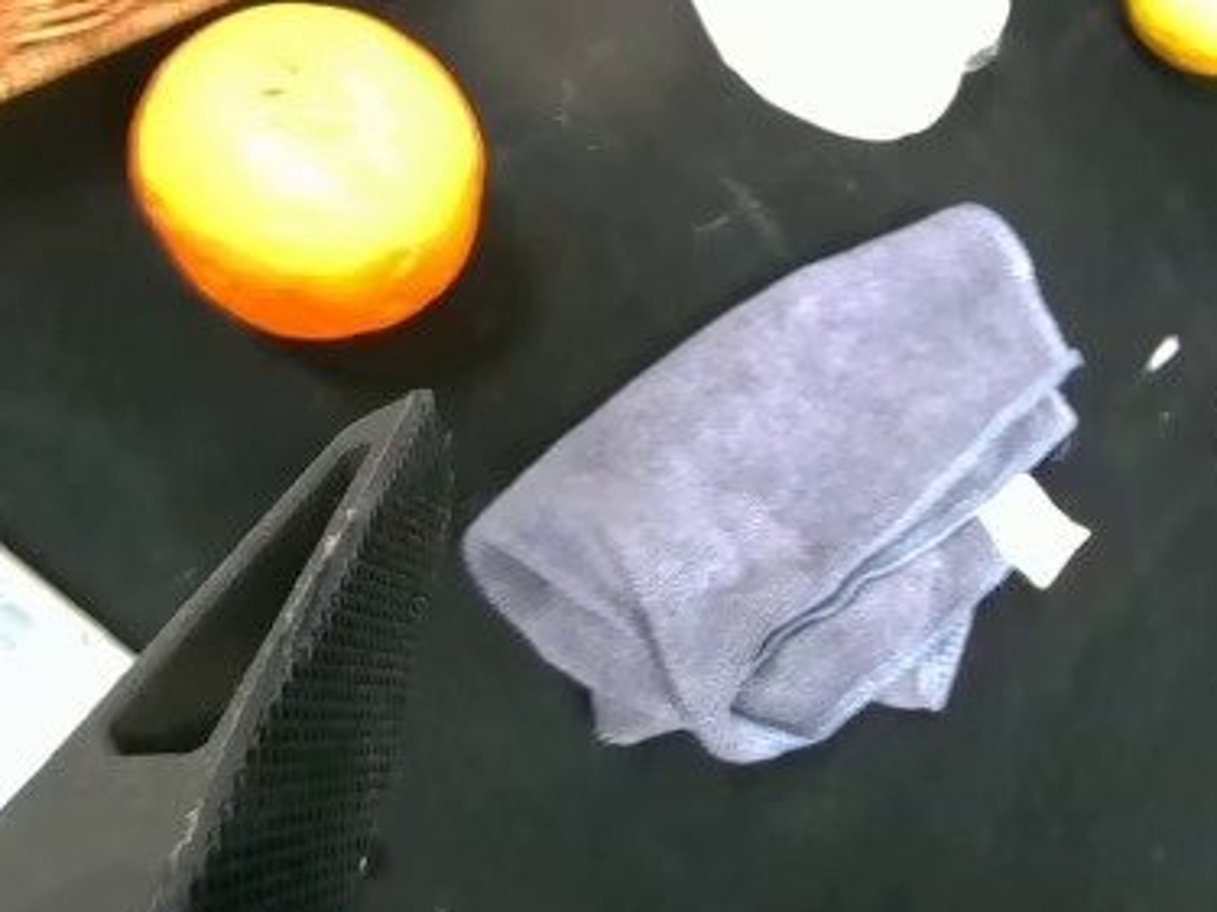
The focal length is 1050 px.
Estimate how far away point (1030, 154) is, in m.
0.382
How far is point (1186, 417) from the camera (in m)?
0.379
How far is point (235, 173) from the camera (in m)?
0.203
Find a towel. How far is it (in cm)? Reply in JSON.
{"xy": [786, 517], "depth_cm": 27.7}
